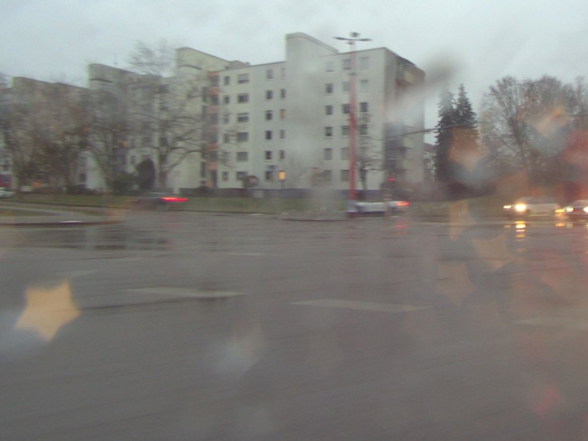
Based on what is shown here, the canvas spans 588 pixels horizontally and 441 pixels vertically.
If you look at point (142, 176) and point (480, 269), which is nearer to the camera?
point (480, 269)

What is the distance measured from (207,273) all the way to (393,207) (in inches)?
1235

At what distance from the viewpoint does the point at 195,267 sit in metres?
9.40

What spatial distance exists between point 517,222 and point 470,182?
102 feet

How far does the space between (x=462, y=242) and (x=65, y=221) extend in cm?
2000

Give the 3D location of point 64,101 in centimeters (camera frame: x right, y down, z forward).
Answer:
(-2185, -1111, 5117)

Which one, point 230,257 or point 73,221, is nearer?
point 230,257

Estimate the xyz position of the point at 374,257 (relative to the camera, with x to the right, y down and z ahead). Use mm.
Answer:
(1700, 740, 10341)

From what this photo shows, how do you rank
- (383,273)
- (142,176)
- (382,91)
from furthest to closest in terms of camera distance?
(142,176) → (382,91) → (383,273)

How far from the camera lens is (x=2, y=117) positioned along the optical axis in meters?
63.4

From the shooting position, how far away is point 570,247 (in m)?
4.98

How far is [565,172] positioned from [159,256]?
49.3m

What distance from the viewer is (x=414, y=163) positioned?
2739 inches

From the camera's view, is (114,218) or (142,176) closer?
(114,218)

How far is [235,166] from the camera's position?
75.1 m

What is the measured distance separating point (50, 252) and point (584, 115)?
169 feet

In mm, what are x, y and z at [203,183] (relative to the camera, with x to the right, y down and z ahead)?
(-13302, -5397, 76954)

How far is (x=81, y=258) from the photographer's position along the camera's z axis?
10.5m

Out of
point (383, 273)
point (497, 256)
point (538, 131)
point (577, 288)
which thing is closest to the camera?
point (577, 288)

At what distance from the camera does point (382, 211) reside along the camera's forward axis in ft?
109

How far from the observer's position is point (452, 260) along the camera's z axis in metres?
9.82

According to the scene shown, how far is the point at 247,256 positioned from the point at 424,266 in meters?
3.70

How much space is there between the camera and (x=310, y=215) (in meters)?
30.9
